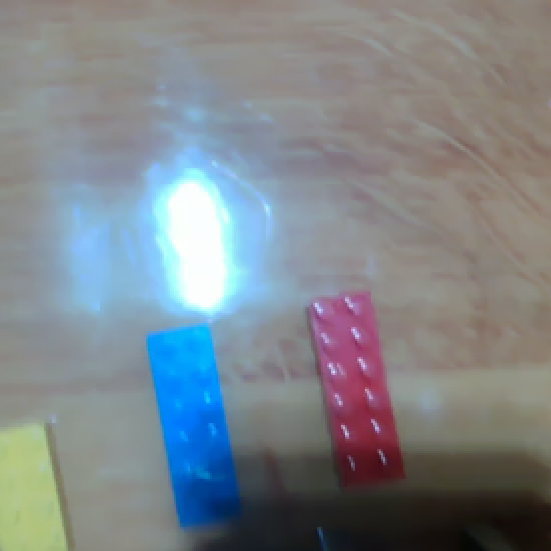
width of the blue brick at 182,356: 0.016 m
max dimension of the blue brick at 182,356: 0.049 m
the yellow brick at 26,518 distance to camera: 0.224 m
